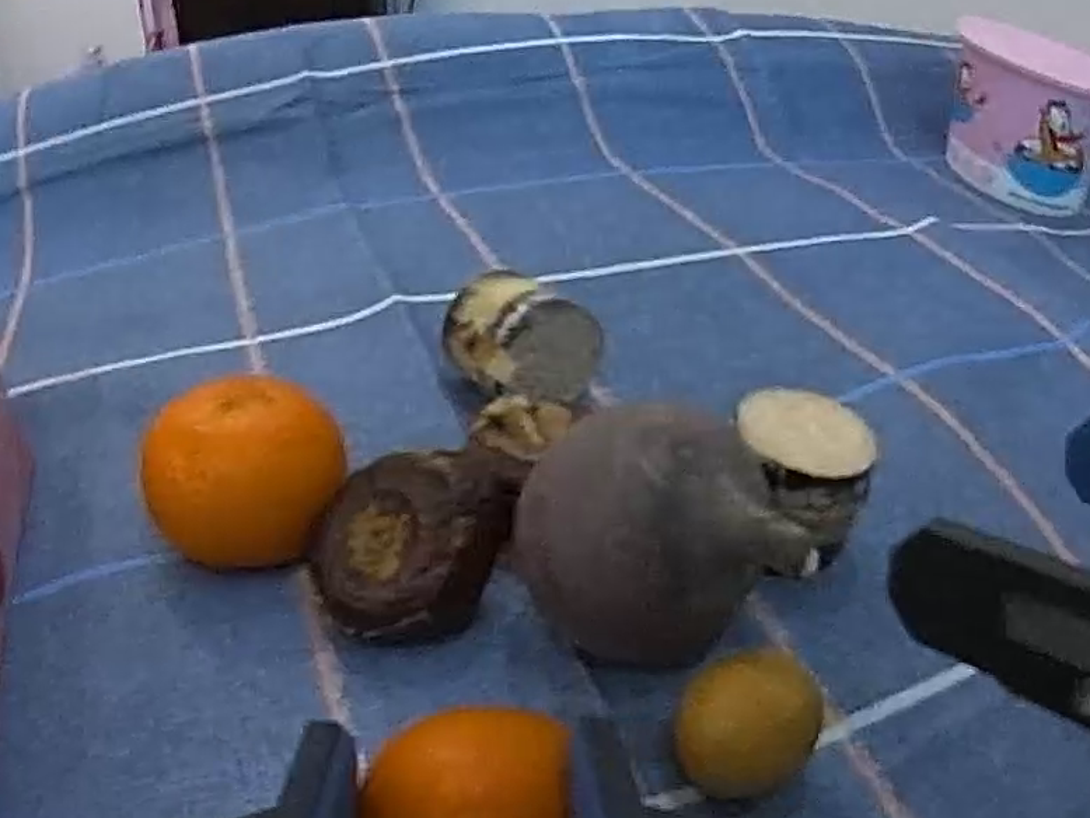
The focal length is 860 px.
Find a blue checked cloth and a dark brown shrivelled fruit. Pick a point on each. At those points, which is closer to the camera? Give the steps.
Blue checked cloth: pixel (764, 163), depth ~ 36.6 cm
Dark brown shrivelled fruit: pixel (406, 548), depth ~ 16.0 cm
Depths: 16.0 < 36.6
Closer: dark brown shrivelled fruit
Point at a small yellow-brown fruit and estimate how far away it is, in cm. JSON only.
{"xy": [750, 723], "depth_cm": 13.1}
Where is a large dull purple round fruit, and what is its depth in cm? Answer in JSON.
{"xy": [645, 534], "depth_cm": 13.6}
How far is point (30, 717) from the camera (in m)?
0.16
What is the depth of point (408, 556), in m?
0.16
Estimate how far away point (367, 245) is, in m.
0.30
